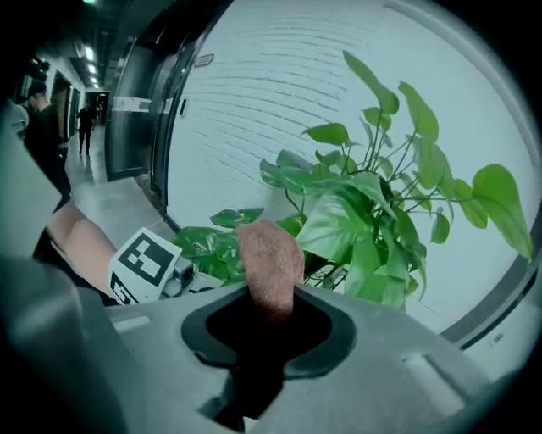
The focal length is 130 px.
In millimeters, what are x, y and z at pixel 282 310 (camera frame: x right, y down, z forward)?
(7, 66, 80)

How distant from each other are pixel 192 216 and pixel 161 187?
2.736ft

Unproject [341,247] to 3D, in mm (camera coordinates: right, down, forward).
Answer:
(74, 31, 126)

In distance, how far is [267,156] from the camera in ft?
2.201

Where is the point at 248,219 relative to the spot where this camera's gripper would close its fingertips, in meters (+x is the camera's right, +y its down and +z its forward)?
(-0.096, -0.045, 0.431)

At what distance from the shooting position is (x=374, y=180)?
14.1 centimetres

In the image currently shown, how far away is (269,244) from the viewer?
9.4 cm

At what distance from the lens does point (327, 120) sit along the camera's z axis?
1.597 ft

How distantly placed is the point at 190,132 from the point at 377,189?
1286 mm

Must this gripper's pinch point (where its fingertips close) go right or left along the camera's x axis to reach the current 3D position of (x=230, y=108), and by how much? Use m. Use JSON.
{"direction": "left", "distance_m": 0.262}

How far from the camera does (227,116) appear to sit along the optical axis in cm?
67.7

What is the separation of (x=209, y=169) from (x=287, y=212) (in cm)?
67.4

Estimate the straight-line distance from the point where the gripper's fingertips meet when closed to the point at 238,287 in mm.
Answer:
29

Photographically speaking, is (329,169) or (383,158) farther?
(329,169)

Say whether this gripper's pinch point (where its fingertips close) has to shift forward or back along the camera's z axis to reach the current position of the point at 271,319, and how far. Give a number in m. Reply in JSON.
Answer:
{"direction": "back", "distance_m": 0.027}

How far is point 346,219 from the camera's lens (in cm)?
13.6

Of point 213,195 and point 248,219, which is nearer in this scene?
point 248,219

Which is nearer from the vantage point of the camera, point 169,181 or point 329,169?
point 329,169

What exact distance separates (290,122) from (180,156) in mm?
1048

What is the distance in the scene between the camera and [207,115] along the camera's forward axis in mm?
731

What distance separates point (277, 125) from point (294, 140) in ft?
0.415

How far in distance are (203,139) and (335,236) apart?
1.094m

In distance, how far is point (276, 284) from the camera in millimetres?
82

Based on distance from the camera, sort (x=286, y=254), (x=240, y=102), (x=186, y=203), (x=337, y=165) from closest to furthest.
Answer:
(x=286, y=254), (x=337, y=165), (x=240, y=102), (x=186, y=203)

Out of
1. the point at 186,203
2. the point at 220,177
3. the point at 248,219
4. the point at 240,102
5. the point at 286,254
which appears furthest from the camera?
the point at 186,203

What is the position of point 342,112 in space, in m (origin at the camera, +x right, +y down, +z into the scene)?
(0.320, -0.485, 0.443)

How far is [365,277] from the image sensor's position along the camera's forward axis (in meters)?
0.105
